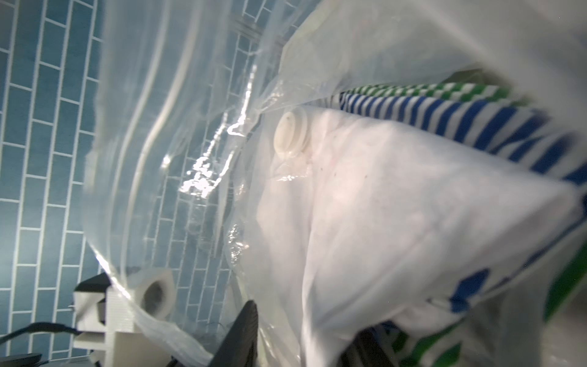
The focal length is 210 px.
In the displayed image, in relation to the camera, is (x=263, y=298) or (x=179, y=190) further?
(x=179, y=190)

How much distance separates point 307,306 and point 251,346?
0.028 meters

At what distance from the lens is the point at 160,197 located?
0.631 meters

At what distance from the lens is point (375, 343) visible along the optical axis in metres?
0.066

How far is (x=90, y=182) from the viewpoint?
0.556 metres

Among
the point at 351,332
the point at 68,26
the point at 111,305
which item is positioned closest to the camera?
the point at 351,332

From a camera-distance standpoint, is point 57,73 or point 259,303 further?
point 57,73

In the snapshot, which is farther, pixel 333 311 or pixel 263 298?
pixel 263 298

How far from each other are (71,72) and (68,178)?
245mm

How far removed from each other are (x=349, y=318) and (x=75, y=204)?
0.765m

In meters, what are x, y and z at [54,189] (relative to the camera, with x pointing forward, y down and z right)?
(0.524, 0.005, -0.611)

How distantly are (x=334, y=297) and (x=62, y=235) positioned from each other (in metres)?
0.785

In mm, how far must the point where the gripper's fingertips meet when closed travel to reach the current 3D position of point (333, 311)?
22

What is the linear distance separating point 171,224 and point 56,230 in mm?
259

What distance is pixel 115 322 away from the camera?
126 mm

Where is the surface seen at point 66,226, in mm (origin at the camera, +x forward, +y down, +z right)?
(545, 96, -604)

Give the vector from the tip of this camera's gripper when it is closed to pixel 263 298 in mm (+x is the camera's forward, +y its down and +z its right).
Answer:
(127, 61, -34)

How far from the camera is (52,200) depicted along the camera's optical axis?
525 mm

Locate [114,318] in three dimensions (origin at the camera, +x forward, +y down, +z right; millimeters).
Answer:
(126, 75, -110)

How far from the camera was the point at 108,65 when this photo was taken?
0.525 meters

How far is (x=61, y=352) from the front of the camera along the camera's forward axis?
60.9 cm

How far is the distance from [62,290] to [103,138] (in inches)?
15.93

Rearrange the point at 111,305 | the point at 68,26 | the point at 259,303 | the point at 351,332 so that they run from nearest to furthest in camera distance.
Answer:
the point at 351,332 < the point at 111,305 < the point at 259,303 < the point at 68,26

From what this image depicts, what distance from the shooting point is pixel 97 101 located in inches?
20.92

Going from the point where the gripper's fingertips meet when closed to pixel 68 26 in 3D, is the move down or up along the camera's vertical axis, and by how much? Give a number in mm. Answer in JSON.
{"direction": "up", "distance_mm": 406}

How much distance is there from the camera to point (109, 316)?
0.126 m

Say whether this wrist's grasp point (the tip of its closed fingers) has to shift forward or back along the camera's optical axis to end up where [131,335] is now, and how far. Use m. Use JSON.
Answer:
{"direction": "forward", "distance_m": 0.037}
